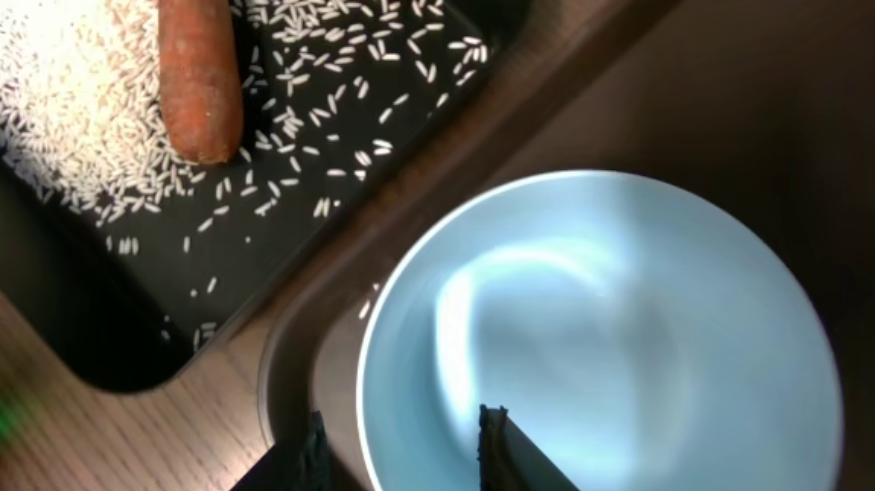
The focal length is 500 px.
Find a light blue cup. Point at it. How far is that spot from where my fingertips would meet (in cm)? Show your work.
Where the fingertips would meet: at (391, 452), depth ≈ 9.5 cm
Light blue cup: at (591, 306), depth ≈ 17.2 cm
Forward = object depth − fingertip depth = 17.2 − 9.5 = 7.7 cm
Right of the fingertips ≈ 7.0 cm
Down from the fingertips ≈ -2.2 cm
Total distance = √(forward² + right² + down²) = √(7.7² + 7.0² + (-2.2)²) = 10.6 cm
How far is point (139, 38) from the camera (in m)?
0.19
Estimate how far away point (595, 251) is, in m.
0.17
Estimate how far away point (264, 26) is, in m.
0.19
